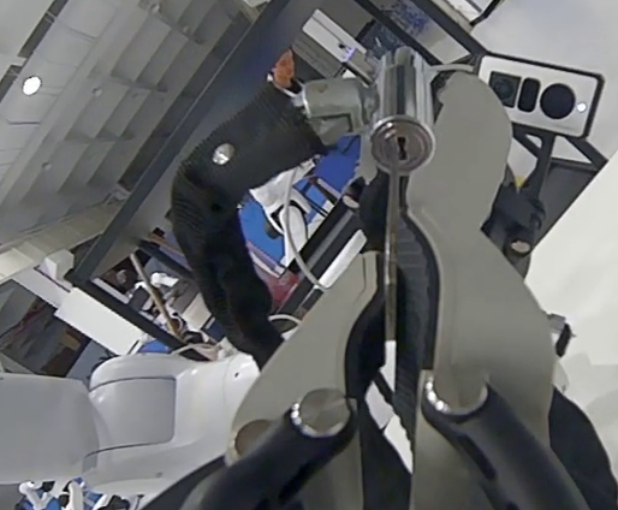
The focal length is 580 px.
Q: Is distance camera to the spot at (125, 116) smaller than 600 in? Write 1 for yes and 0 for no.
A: 1
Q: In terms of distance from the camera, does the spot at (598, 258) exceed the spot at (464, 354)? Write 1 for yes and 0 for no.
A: 1
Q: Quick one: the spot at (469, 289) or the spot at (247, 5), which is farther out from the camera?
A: The spot at (247, 5).
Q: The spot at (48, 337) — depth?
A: 279.4 in.
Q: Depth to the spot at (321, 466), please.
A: 3.3 in.
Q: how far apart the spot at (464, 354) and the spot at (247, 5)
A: 315.7 in.
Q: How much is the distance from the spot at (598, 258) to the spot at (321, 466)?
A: 20.9 in.
